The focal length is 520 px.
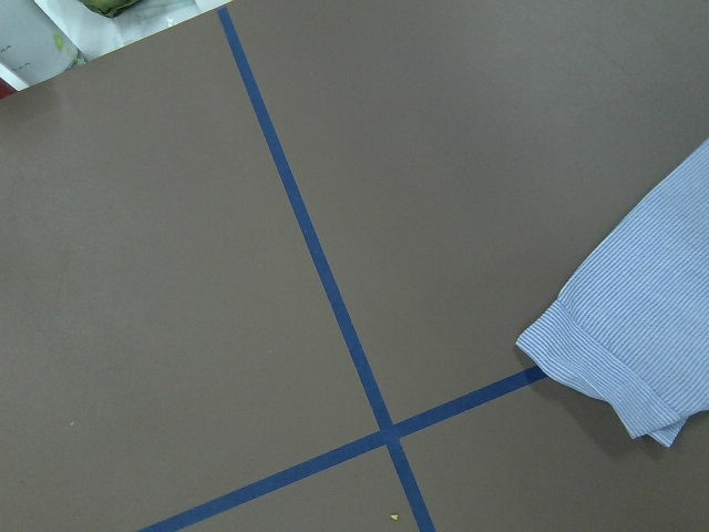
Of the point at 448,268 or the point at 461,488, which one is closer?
the point at 461,488

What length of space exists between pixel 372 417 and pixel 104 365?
8.33 inches

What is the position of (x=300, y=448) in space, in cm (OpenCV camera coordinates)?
(-3.9, 12.8, 36.8)

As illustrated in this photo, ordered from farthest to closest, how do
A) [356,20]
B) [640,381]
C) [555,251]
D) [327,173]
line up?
[356,20], [327,173], [555,251], [640,381]

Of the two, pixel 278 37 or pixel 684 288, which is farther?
pixel 278 37

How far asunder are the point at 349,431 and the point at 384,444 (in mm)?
27

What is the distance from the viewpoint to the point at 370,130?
425 millimetres

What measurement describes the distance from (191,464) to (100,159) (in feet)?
0.88

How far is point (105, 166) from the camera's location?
1.456 ft

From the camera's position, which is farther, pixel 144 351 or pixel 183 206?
pixel 183 206

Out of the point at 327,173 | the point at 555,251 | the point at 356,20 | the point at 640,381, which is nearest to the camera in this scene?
the point at 640,381

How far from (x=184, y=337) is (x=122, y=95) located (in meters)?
0.23

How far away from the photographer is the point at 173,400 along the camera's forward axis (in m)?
0.39

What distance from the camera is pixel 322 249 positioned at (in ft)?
1.32

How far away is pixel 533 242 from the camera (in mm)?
388

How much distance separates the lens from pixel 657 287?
1.198 feet

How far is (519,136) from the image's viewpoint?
410 millimetres

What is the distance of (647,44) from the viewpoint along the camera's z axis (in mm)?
417

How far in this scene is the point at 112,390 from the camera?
0.39 metres

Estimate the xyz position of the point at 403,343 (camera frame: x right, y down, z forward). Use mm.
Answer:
(36, 55, 379)

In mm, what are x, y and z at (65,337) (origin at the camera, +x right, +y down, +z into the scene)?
(-230, 54, 409)

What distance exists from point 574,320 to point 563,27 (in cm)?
24.9

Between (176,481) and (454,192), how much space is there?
29.9cm
